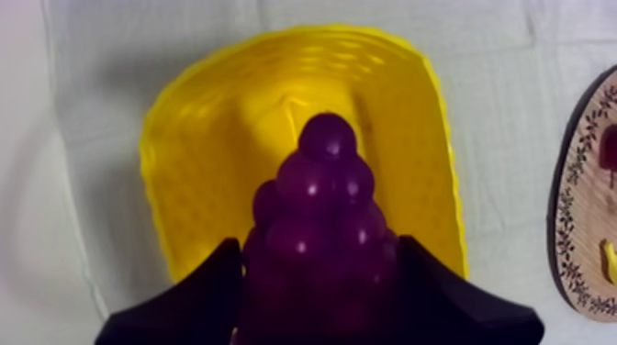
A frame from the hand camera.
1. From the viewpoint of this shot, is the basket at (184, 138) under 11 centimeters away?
no
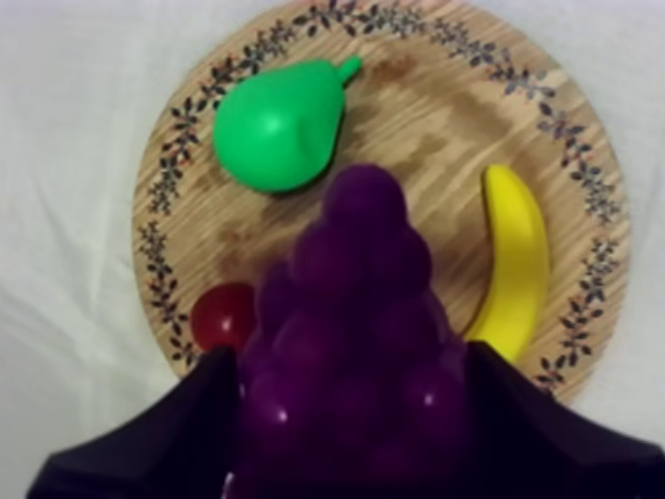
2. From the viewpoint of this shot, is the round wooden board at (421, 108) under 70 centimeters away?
yes
